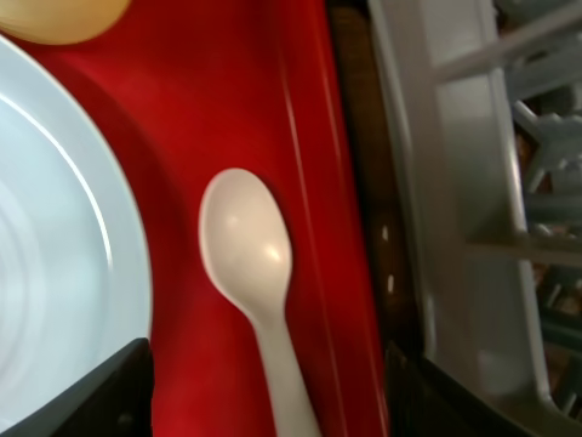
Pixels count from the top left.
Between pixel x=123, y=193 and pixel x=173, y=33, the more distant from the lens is pixel x=173, y=33.
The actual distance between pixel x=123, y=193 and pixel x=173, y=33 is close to 6.6 cm.
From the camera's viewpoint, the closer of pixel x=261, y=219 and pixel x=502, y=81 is pixel x=502, y=81.
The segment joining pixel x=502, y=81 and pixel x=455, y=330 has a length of 7.9 cm.
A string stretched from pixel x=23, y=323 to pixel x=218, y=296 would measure 6.7 cm.
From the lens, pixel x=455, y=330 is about 13.3 cm away.
